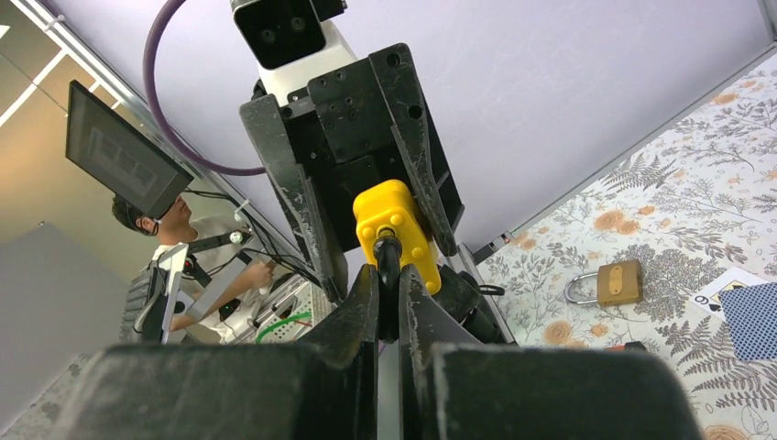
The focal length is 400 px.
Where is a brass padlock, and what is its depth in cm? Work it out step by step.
Pixel: (618, 275)
Opposite edges: (564, 291), (641, 280)
Size in the image = sqrt((641 - 564)^2 + (291 - 280)^2) = 78 px
Physical size: about 10.8 cm
Distance = focal length * physical size / size in the image = 400 * 10.8 / 78 = 55.4 cm
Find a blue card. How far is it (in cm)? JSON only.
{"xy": [749, 302], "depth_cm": 40.5}
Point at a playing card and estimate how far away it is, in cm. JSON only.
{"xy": [738, 279], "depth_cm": 43.2}
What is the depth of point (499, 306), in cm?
65.0
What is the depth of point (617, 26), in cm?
73.0
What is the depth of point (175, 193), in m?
0.698
